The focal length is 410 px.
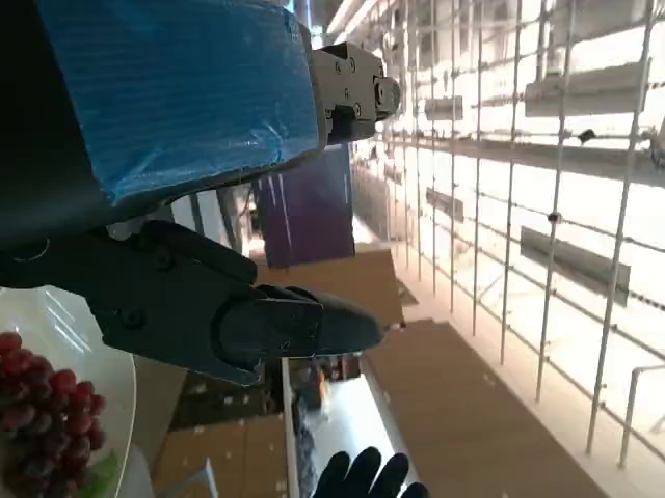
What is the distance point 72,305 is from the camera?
0.42 metres

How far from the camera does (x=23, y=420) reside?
1.074ft

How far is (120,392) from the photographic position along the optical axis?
1.464 feet

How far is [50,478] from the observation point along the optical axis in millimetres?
345

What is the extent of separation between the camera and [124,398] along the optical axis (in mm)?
446

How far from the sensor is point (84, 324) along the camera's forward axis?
0.43 meters

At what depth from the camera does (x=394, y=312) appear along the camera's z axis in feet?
11.52

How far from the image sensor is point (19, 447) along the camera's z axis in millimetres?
324

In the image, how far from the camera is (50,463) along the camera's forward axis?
0.35 metres
